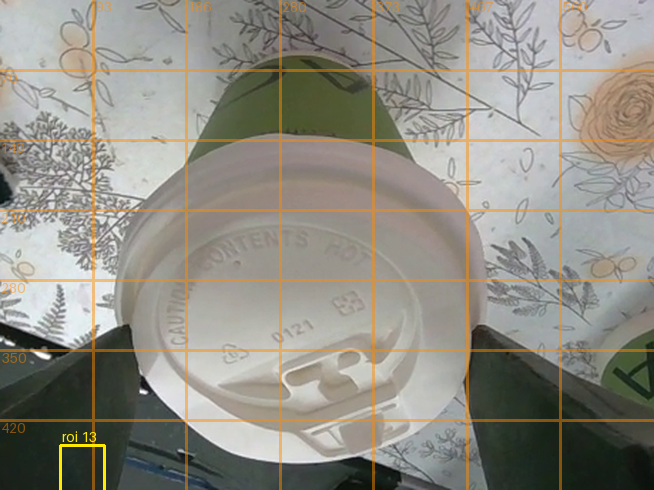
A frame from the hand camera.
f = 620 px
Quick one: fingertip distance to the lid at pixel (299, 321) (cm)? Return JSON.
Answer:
{"estimate_cm": 1.5}
